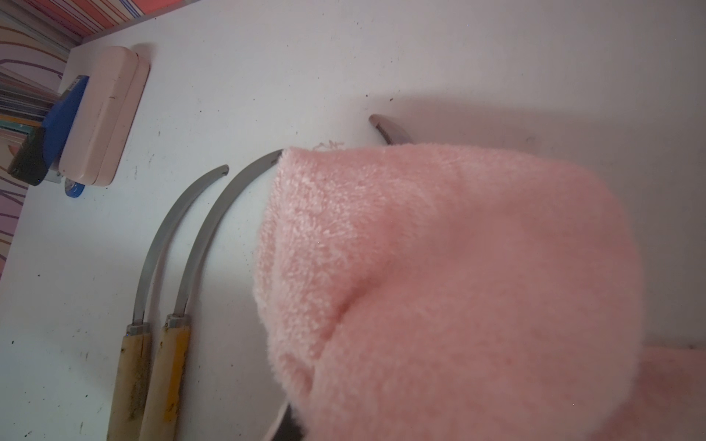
The spot at x=455, y=93 is how far from the camera? Round it.
Answer: ~16 cm
The spot at x=296, y=137 is how far from the camera? Round it.
Answer: ~21 cm
The spot at x=212, y=390 is how far from the camera? Round it.
Answer: ~20 cm
The spot at x=199, y=69 is how far from the camera? Round it.
Answer: ~28 cm
The spot at x=139, y=276 is how far from the camera? Round it.
Answer: ~26 cm
The spot at x=82, y=365 is how far from the camera? Round it.
Answer: ~28 cm
I'd like the distance from the camera to the spot at x=348, y=72. Round it.
Answer: ~20 cm
